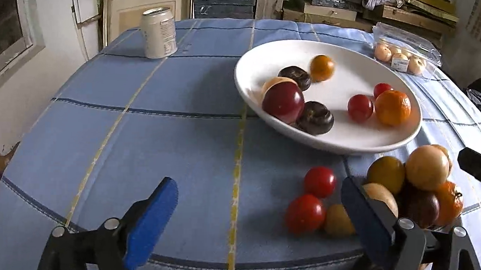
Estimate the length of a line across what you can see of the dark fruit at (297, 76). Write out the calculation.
True size ≈ 4.1 cm
Edges: (284, 68), (310, 84)
Apparent size = sqrt((310 - 284)^2 + (84 - 68)^2) = 31 px
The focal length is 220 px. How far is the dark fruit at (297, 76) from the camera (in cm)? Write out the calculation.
Distance from the camera = focal length * true size / apparent size = 220 * 4.1 / 31 = 29.1 cm
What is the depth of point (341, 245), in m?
0.141
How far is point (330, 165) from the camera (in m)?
0.203
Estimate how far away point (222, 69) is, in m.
0.334
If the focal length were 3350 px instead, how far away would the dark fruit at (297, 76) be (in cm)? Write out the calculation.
Distance from the camera = focal length * true size / apparent size = 3350 * 4.1 / 31 = 443.1 cm
